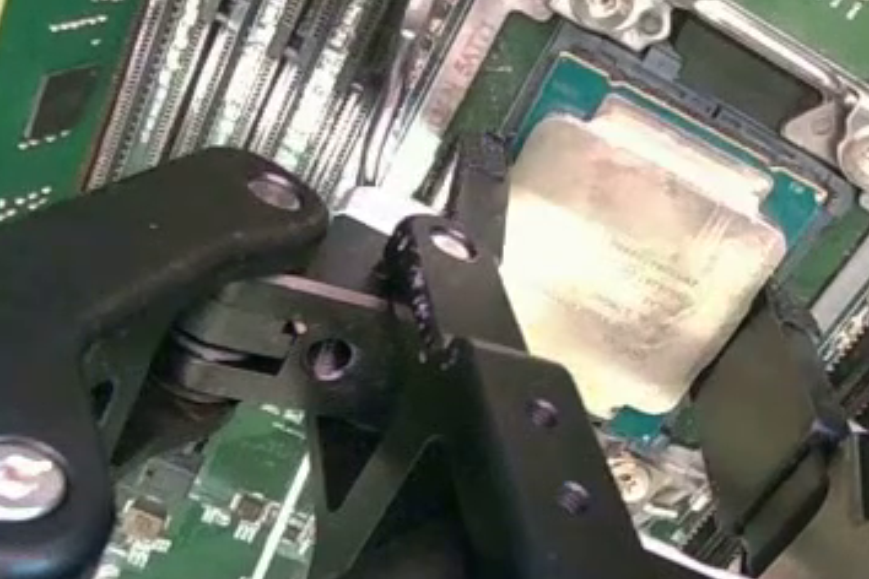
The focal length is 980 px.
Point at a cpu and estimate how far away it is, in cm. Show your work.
Pixel: (649, 226)
Opposite edges: (513, 126), (742, 316)
Size in pixels = sqrt((742 - 513)^2 + (316 - 126)^2) = 298 px
True size: about 4.4 cm
Depth = focal length * true size / size in pixels = 980 * 4.4 / 298 = 14.5 cm
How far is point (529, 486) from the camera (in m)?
0.077
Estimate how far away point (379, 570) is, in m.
0.072
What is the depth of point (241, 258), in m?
0.094
